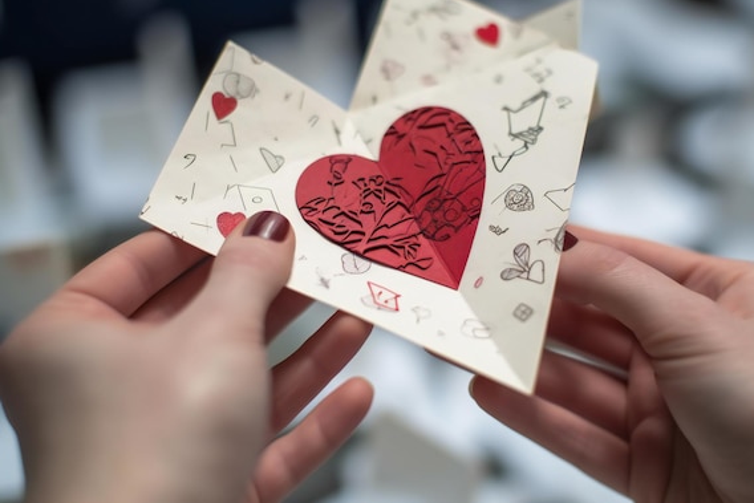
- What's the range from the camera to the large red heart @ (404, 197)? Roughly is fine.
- approx. 34 cm
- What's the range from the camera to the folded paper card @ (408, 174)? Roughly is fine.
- approx. 34 cm
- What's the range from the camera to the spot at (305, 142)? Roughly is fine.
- approx. 34 cm
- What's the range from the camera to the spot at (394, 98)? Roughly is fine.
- approx. 35 cm
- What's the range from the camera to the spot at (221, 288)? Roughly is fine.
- approx. 29 cm
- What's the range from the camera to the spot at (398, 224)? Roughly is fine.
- approx. 33 cm
